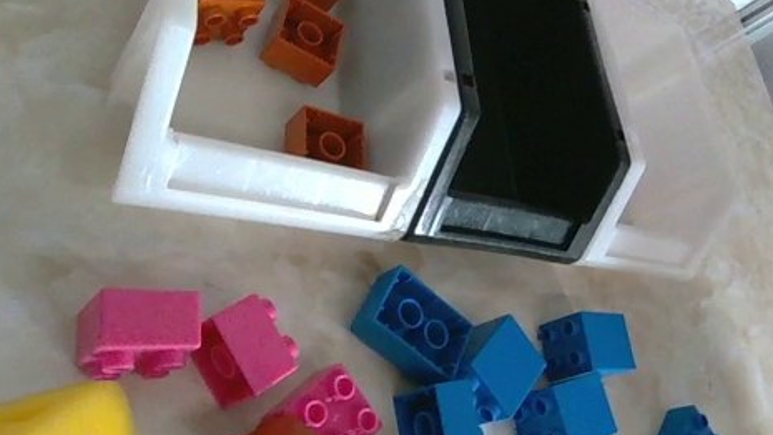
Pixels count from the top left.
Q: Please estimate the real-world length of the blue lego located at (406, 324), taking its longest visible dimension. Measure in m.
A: 0.051 m
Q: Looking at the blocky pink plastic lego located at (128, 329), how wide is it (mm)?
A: 40 mm
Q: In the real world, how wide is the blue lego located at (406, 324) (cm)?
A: 3.6 cm
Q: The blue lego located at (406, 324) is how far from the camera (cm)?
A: 28.6 cm
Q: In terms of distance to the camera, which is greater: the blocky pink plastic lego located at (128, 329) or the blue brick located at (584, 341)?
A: The blue brick
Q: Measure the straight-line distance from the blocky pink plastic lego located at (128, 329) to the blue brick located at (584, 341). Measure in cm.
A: 22.4 cm
